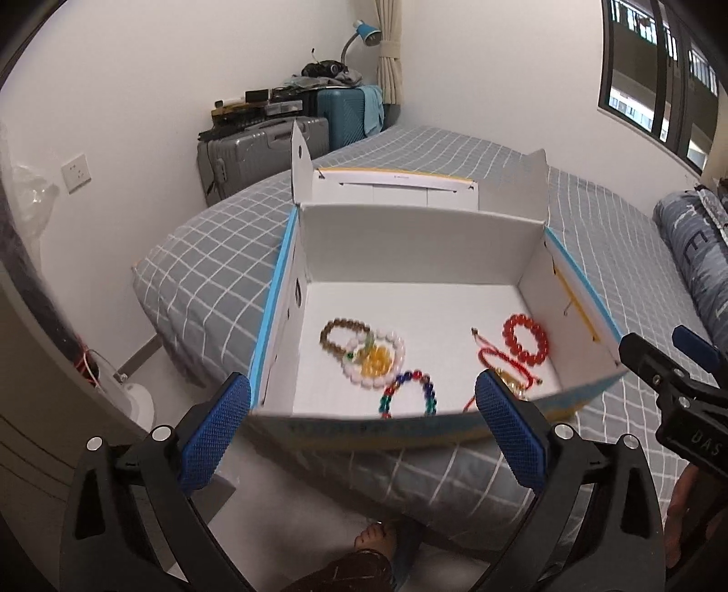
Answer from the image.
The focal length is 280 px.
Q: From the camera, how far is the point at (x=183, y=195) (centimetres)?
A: 77.5cm
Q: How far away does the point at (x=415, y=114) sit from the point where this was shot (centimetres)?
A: 117.4cm
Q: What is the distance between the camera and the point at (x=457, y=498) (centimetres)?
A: 21.2cm
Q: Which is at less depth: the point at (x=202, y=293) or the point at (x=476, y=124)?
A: the point at (x=202, y=293)
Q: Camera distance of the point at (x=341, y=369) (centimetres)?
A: 29.4cm
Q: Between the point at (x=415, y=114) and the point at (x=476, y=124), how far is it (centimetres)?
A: 31.5cm
